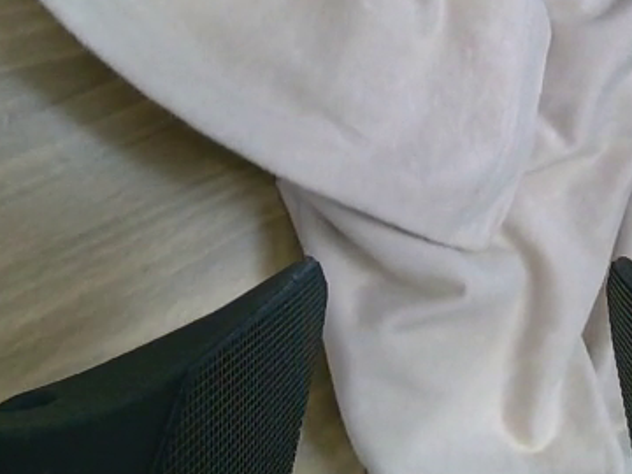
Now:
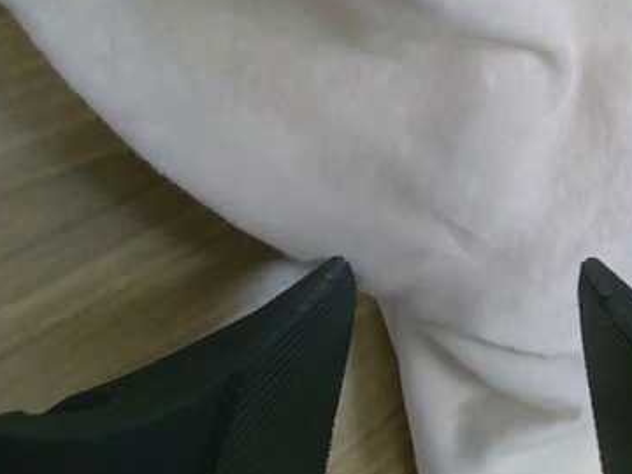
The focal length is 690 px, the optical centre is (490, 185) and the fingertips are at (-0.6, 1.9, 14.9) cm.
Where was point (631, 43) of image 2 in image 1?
out of view
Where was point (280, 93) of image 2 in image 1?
[190, 13]
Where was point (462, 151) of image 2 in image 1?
[346, 63]
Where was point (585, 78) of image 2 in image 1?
[451, 9]
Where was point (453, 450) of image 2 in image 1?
[354, 320]
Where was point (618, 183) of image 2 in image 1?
[485, 94]
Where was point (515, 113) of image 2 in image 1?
[390, 34]
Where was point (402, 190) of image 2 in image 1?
[295, 91]
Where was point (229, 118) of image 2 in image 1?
[145, 22]
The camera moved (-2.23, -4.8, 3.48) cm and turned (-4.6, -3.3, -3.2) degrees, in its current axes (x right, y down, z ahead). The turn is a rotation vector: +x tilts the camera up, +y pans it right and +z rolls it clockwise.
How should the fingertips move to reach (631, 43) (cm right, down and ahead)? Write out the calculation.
In image 1: out of view, so can't triangulate
Depth by eye ≈ 18.8 cm
Right of the camera = (x − centre x) × depth ÷ focal length = (631 − 490) × 18.8 ÷ 690 = 3.8 cm
Down from the camera = (y − centre y) × depth ÷ focal length = (43 − 185) × 18.8 ÷ 690 = -3.9 cm
From the fingertips = (right, down, depth) − fingertips = (3.8, -3.9, 18.8) − (-0.6, 1.9, 14.9) = (4.4, -5.8, 3.9) cm
If I closed now, would that point be between the fingertips? no
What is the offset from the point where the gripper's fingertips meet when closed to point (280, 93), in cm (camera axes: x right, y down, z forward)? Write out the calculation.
In image 1: (190, 13)
Lens distortion: small
Corrected for the turn = (190, 13) rotated by (4.6, 3.3, 3.2) degrees = (241, -58)
Parallax in y = -58 − 93 = -151 px
Pixels from centre = -58 − 185 = -243 px
Depth = (focal length × move down − pixels from centre × move ahead) ÷ parallax = (690 × (-4.8) − (-243) × 3.48) ÷ (-151) = (-3312 − (-845.64)) ÷ (-151) = -2466.36 ÷ (-151) = 16.3 cm
Right of the camera = (x − centre x) × depth ÷ focal length = (280 − 490) × 16.3 ÷ 690 = -5.0 cm
Down from the camera = (y − centre y) × depth ÷ focal length = (93 − 185) × 16.3 ÷ 690 = -2.2 cm
From the fingertips = (right, down, depth) − fingertips = (-5.0, -2.2, 16.3) − (-0.6, 1.9, 14.9) = (-4.4, -4.1, 1.4) cm
If I closed now, would that point be between the fingertips? no
